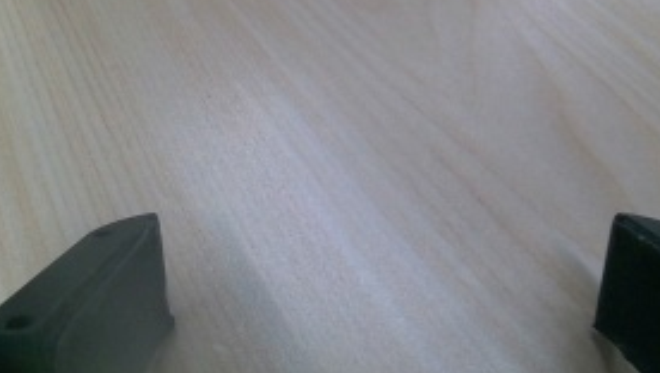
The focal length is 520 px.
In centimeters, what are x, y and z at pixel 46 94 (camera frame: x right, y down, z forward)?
(-9.2, -3.0, 17.1)

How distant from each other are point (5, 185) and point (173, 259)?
5.9 cm

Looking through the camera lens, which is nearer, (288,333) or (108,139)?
(288,333)

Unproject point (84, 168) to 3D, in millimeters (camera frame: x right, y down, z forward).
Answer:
(-72, -5, 154)

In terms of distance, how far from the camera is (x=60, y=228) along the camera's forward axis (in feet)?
0.473

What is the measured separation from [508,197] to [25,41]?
170mm

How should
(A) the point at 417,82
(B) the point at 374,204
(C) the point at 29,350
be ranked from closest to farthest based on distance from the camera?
(C) the point at 29,350, (B) the point at 374,204, (A) the point at 417,82

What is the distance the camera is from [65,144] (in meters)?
0.159

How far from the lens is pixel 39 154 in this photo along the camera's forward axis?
158 mm

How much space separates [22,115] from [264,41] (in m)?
0.081

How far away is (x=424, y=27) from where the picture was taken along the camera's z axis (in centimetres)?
18.1

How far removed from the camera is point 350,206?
14.4 centimetres

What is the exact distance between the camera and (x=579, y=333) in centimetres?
12.3

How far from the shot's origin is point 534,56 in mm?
172

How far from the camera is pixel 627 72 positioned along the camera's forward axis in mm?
167

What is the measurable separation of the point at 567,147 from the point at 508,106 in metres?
0.022

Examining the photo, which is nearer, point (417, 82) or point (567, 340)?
point (567, 340)

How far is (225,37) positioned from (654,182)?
0.142m

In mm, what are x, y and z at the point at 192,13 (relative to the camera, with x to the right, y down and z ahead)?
(-49, -62, 189)

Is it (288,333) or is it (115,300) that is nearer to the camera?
(115,300)

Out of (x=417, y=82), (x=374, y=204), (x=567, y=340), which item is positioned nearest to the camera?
(x=567, y=340)

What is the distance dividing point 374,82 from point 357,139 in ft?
0.077

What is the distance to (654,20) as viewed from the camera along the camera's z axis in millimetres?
179
